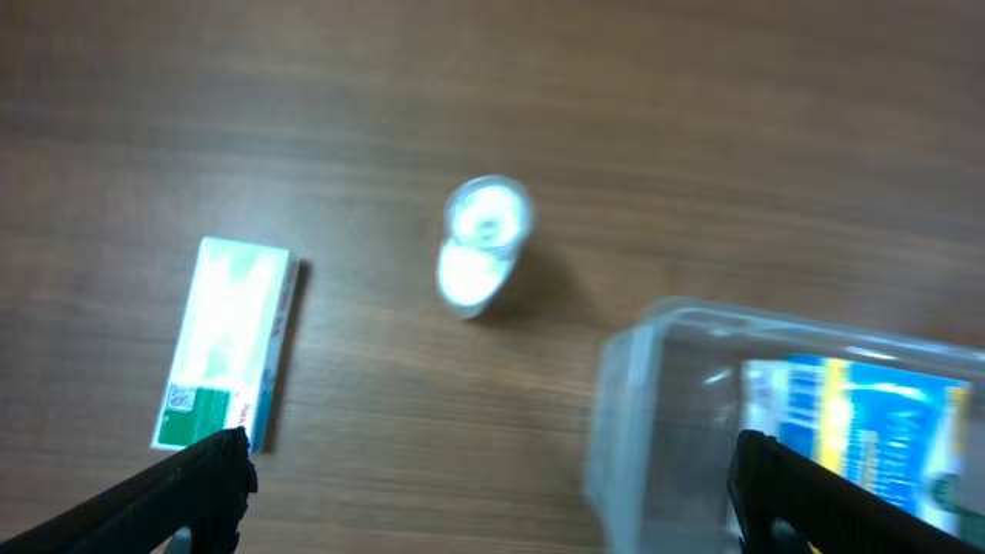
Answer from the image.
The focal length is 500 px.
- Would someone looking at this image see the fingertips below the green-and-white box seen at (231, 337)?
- Yes.
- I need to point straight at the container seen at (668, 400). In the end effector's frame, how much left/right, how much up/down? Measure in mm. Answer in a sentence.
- The sideways and vertical offset from the gripper's axis to the container seen at (668, 400) is 112 mm right and 139 mm down.
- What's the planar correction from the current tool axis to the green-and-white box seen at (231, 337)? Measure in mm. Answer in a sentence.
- To center the green-and-white box seen at (231, 337) on the tool axis, the gripper moves 153 mm left and 87 mm down.
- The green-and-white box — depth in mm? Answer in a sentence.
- In camera coordinates, the green-and-white box has a depth of 290 mm.
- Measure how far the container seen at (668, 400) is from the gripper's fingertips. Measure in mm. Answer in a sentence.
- The gap from the gripper tips to the container seen at (668, 400) is around 255 mm.
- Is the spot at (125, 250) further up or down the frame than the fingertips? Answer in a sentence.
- The spot at (125, 250) is further up in the frame.
